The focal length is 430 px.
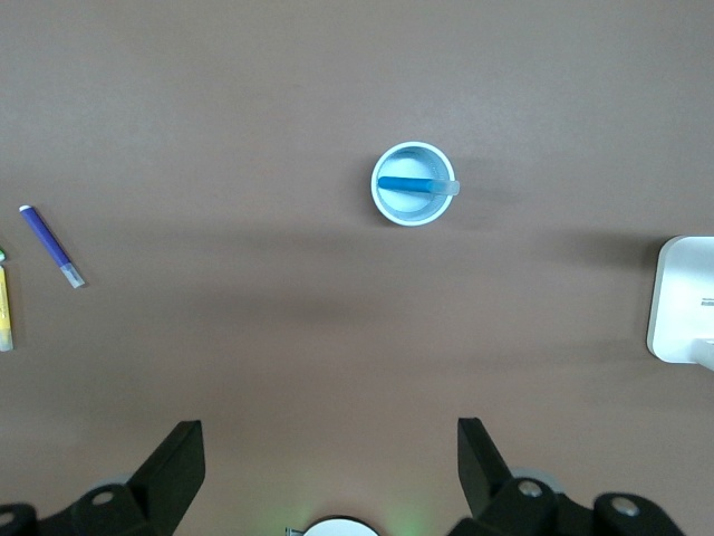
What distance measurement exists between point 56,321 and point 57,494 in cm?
31.1

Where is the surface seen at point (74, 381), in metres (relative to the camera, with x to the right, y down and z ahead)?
(-0.445, 0.174, 0.667)

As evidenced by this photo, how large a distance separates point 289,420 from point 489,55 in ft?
1.863

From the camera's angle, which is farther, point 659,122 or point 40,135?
point 40,135

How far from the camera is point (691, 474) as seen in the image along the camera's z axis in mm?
614

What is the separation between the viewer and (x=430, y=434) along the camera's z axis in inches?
25.01

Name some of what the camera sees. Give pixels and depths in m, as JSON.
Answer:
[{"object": "marker", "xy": [408, 184], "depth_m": 0.498}, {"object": "cup", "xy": [413, 207], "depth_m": 0.560}]

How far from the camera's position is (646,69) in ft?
1.661

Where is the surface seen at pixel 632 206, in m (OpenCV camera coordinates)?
(0.344, -0.081, 0.541)

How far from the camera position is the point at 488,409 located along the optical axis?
0.618m

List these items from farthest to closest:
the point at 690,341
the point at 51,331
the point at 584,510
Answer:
the point at 51,331 → the point at 690,341 → the point at 584,510

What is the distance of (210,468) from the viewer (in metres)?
0.681

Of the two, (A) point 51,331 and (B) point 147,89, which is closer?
(B) point 147,89

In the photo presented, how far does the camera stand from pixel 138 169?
1.914 ft

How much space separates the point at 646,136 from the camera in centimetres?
52.2

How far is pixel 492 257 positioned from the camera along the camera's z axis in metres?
0.570

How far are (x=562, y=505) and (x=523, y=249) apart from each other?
499 millimetres

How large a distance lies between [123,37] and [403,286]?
1.590 ft
